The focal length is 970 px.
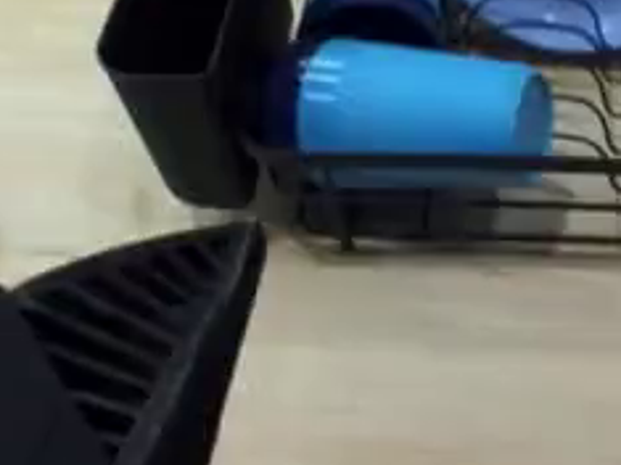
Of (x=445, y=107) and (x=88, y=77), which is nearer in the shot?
(x=445, y=107)

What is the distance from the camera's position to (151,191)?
54.1 centimetres

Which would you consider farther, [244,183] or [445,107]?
[244,183]

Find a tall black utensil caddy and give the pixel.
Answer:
(199, 25)

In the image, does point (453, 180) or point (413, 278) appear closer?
point (453, 180)

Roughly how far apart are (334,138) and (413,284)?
91mm

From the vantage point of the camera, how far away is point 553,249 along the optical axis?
48.0 centimetres

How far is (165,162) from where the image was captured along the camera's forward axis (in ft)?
1.491

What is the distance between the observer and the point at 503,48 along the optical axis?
568 millimetres

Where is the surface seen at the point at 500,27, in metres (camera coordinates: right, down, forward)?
(0.108, -0.117, 0.537)

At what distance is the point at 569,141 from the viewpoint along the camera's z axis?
1.710 ft

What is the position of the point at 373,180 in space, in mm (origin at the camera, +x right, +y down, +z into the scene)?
(30, -24, 447)

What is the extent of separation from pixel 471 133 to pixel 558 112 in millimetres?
149

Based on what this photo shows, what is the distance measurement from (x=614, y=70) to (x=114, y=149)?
0.291 metres

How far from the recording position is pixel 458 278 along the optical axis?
480mm

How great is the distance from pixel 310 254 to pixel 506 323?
107 millimetres

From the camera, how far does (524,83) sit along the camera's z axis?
16.02 inches

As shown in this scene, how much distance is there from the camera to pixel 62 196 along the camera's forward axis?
1.802 ft
